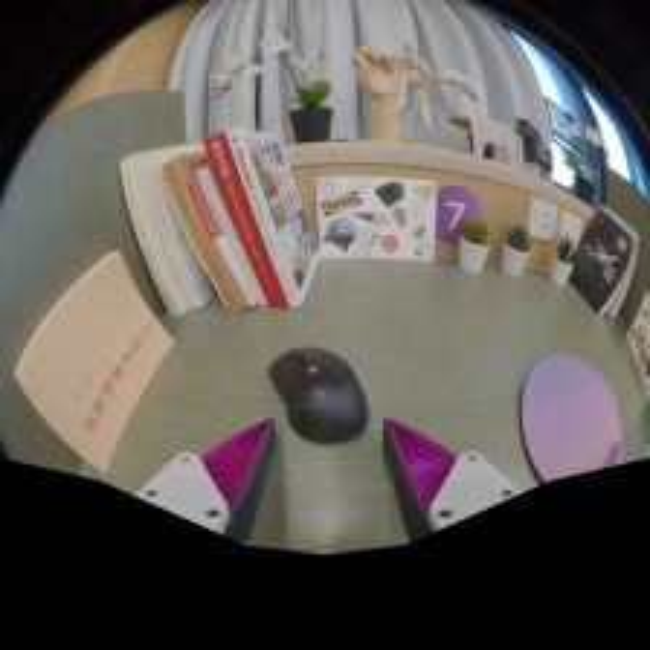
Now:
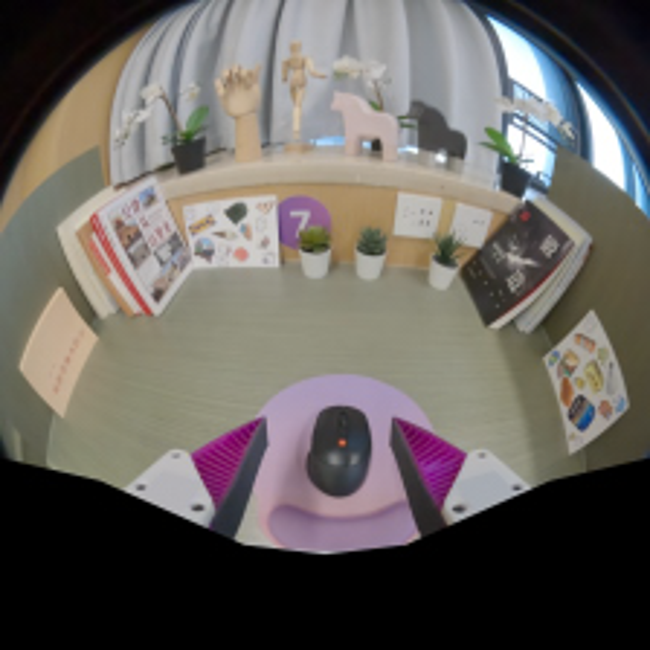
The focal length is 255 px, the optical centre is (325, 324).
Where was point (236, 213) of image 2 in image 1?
[390, 194]
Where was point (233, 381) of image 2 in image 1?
[472, 377]
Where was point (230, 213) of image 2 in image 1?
[382, 193]
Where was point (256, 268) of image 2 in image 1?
[406, 261]
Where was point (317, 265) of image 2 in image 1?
[477, 259]
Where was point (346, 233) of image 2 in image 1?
[493, 231]
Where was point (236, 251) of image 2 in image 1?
[384, 238]
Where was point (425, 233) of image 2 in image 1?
[546, 235]
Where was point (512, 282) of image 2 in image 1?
[605, 275]
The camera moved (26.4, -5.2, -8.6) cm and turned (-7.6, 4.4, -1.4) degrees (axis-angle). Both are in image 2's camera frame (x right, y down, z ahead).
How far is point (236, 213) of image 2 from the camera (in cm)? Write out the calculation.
In image 1: (390, 194)
Lens distortion: too large to triangulate
Depth: about 44.7 cm
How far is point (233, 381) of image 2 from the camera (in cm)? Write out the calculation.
In image 1: (472, 377)
Lens distortion: too large to triangulate
Depth: about 33.3 cm
